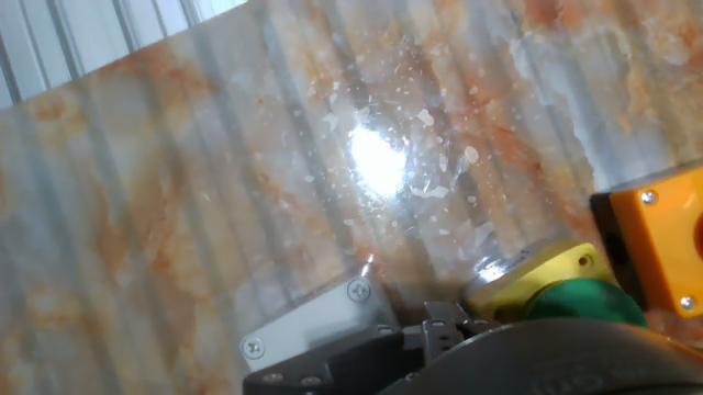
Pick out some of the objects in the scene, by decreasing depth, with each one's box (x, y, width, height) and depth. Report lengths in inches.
- orange control box: [610, 168, 93, 149]; 10.3 in
- yellow box with green button: [465, 240, 181, 86]; 10.2 in

